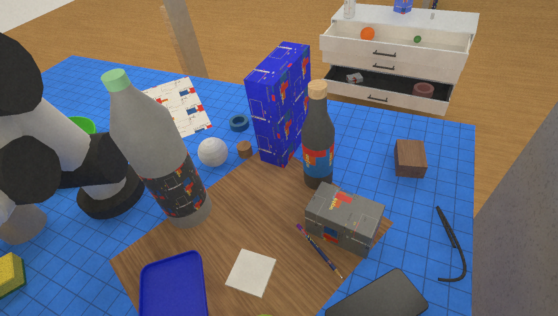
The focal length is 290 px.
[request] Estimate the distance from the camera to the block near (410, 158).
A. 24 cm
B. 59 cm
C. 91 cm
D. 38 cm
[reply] B. 59 cm
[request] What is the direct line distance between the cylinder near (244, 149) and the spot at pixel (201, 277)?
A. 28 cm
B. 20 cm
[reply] A. 28 cm
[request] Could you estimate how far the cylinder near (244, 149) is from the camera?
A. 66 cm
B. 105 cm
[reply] A. 66 cm
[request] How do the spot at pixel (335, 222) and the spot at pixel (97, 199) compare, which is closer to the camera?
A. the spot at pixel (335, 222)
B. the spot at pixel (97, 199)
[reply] A. the spot at pixel (335, 222)
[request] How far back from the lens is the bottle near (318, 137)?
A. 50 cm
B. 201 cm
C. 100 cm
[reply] A. 50 cm
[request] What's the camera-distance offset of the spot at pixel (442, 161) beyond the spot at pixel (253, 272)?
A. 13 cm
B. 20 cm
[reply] A. 13 cm
